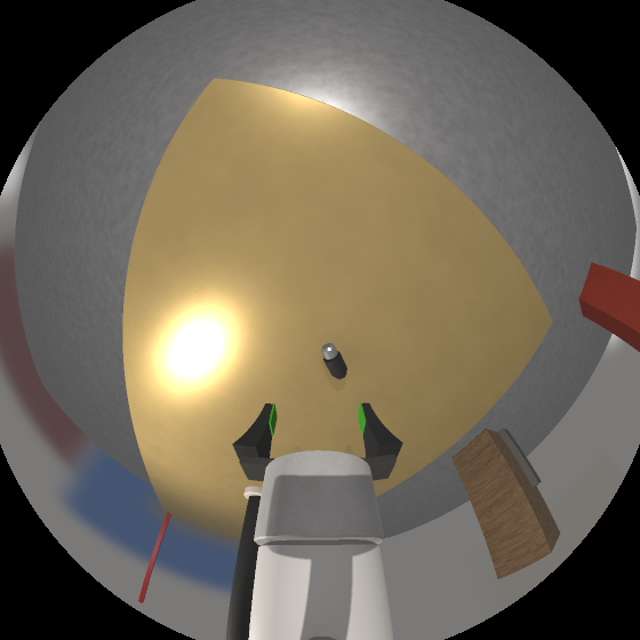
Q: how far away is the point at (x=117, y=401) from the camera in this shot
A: 123.3 centimeters
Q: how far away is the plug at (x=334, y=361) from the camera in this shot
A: 21.6 centimeters
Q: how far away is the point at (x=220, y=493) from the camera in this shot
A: 42.4 centimeters
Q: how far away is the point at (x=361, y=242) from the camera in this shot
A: 19.0 centimeters
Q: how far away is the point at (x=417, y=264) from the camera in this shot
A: 19.6 centimeters
